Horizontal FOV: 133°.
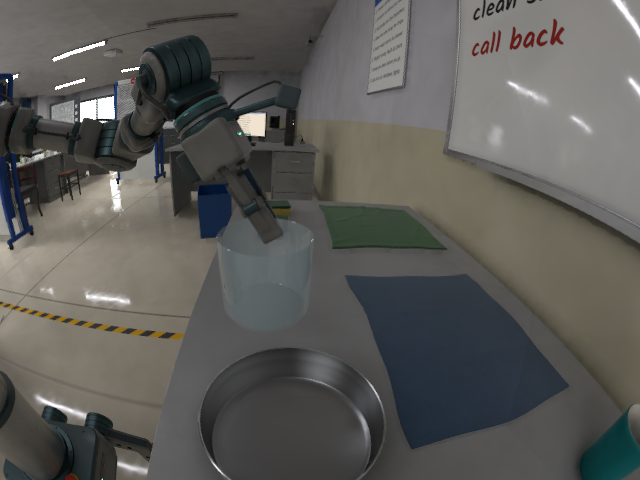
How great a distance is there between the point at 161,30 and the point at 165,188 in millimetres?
2785

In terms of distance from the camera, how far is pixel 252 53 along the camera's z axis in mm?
5380

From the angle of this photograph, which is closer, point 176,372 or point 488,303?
point 176,372

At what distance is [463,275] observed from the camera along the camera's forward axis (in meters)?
0.58

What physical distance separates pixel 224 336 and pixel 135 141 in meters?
0.33

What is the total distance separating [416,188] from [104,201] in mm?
4073

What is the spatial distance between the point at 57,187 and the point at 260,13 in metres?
4.28

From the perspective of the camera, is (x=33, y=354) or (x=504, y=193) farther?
(x=33, y=354)

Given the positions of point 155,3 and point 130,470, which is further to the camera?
point 155,3

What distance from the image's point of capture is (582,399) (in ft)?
0.77

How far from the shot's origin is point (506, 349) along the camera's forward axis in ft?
1.18

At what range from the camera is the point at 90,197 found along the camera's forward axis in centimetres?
324.8

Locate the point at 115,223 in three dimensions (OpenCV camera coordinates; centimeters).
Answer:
(-226.4, -18.3, 246.2)

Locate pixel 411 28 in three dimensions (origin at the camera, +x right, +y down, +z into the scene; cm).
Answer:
(42.4, -97.9, 96.2)

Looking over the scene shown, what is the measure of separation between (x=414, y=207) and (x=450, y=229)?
271mm

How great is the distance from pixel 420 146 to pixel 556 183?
2.170ft

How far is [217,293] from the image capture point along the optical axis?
454 millimetres

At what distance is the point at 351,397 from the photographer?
28.0 centimetres

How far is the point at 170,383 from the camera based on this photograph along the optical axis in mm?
273

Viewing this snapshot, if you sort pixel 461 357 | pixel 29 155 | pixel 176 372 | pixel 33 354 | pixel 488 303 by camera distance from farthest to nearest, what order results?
pixel 29 155 > pixel 33 354 > pixel 488 303 > pixel 461 357 > pixel 176 372

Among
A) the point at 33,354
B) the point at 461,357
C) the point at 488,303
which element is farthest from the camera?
the point at 33,354

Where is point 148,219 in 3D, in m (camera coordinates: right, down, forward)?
(-1.895, -0.227, 2.633)

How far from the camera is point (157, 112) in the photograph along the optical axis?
0.26 m
